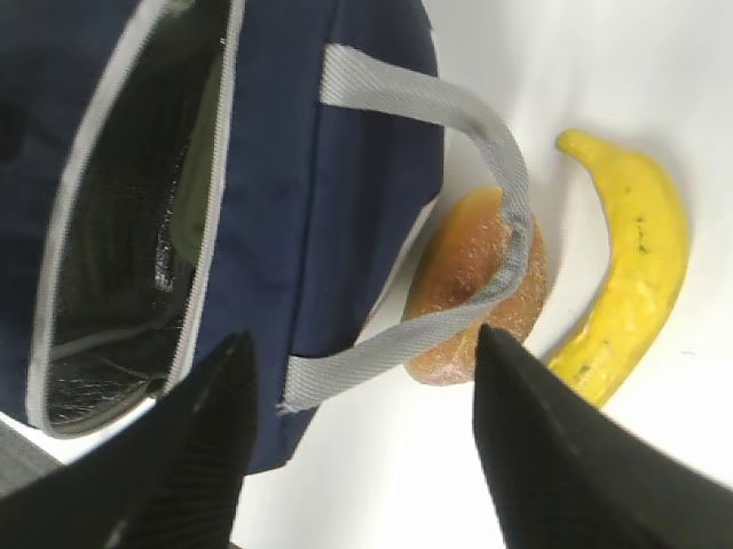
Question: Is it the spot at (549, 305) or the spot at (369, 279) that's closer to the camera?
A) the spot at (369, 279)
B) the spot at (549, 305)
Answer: A) the spot at (369, 279)

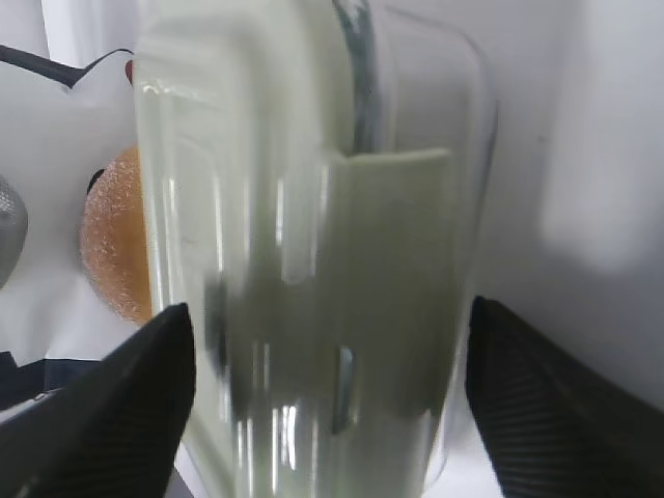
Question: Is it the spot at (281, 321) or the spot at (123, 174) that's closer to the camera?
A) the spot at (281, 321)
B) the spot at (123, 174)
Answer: A) the spot at (281, 321)

